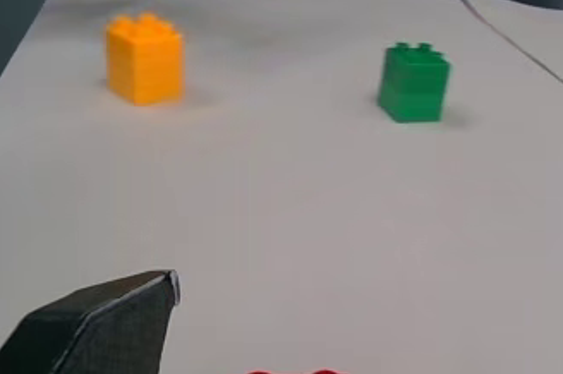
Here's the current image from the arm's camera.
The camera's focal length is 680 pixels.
- If the picture were mirrored vertically, on which side of the yellow-orange cube near 143,45 would the green brick near 417,71 show up, right or left?
- right
- To list the yellow-orange cube near 143,45 after the green brick near 417,71 when naming things across the image from one edge to the other, which edge, right or left, do you begin at?
- right
